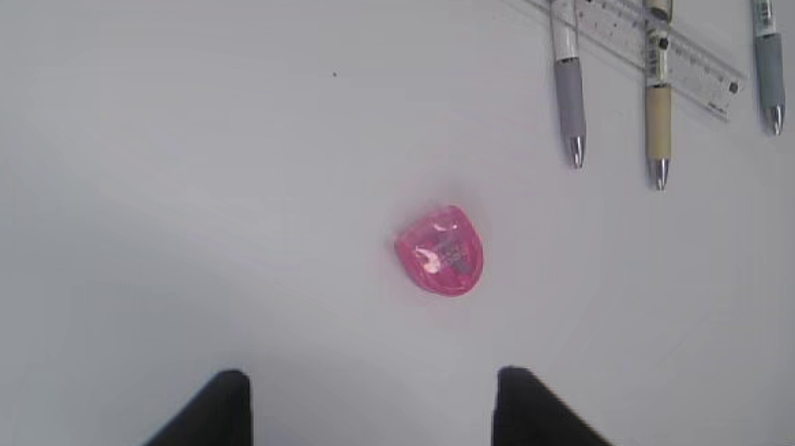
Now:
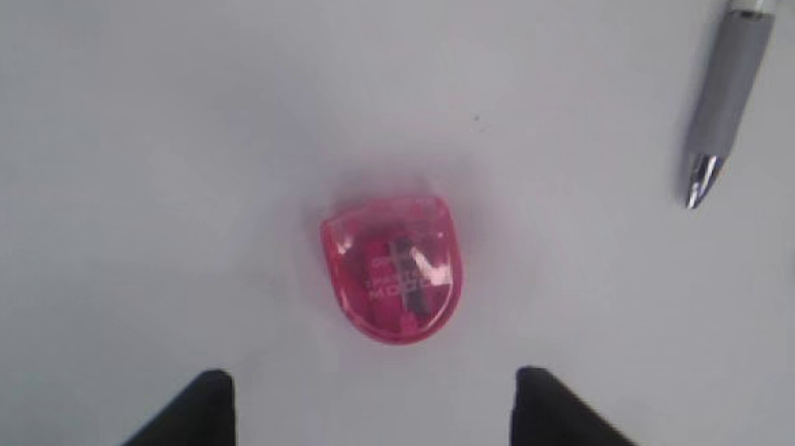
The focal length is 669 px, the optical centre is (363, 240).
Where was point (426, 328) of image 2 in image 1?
[470, 282]
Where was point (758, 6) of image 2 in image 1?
[569, 54]
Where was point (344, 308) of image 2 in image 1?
[422, 285]
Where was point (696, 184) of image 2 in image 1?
[576, 155]
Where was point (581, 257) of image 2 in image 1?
[533, 216]
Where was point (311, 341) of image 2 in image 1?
[404, 319]
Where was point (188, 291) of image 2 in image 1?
[325, 313]
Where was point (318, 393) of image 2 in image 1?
[418, 351]
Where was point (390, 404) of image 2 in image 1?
[462, 343]
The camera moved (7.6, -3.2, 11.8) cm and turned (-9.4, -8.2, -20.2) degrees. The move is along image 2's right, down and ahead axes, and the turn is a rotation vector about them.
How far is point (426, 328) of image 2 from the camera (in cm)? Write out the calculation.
Same point in image 1: (470, 282)
Lens distortion: small
With the camera's turn undone = (470, 282) rotated by (9.4, 8.2, 20.2) degrees = (567, 226)
Shift in x = 567 - 426 = 141 px
Pixels from centre = 567 - 363 = 204 px
Depth = (focal length * move right - pixels from centre * move ahead) / shift = (669 * 7.6 - 204 * 11.8) / 141 = (5084.4 - 2407.2) / 141 = 2677.2 / 141 = 19.0 cm
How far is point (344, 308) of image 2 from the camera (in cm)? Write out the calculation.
Same point in image 1: (422, 285)
Lens distortion: small
With the camera's turn undone = (422, 285) rotated by (9.4, 8.2, 20.2) degrees = (518, 212)
Shift in x = 518 - 344 = 174 px
Pixels from centre = 518 - 363 = 155 px
Depth = (focal length * move right - pixels from centre * move ahead) / shift = (669 * 7.6 - 155 * 11.8) / 174 = (5084.4 - 1829) / 174 = 3255.4 / 174 = 18.7 cm
